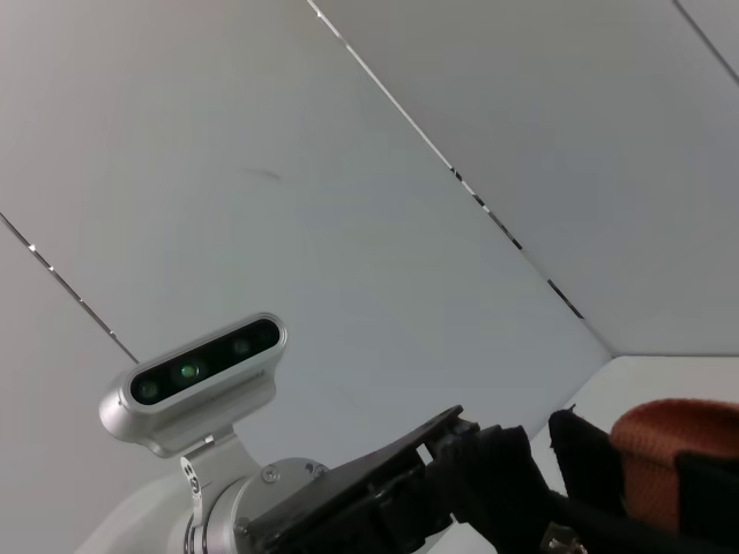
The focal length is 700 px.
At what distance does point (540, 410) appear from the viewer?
2.696ft

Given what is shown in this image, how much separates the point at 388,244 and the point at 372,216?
3.7 centimetres

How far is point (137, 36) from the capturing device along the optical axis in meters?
0.753

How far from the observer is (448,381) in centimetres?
80.0

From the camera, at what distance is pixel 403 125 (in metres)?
0.815

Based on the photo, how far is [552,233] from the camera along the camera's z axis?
29.64 inches

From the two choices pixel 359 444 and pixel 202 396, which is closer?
pixel 202 396

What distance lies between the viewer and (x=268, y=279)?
76.4cm

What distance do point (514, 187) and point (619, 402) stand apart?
0.250 m

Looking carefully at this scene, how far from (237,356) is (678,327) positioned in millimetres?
545

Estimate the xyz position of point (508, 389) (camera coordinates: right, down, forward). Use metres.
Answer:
(0.153, 0.129, 0.815)

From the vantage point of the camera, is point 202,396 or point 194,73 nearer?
point 202,396

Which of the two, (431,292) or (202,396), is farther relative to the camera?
(431,292)

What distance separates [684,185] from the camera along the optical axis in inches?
21.75

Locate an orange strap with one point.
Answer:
[679, 447]

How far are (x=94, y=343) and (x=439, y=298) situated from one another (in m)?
0.374

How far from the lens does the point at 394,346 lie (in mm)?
789

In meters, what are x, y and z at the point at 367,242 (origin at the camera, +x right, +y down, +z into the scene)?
(-0.011, -0.041, 0.793)
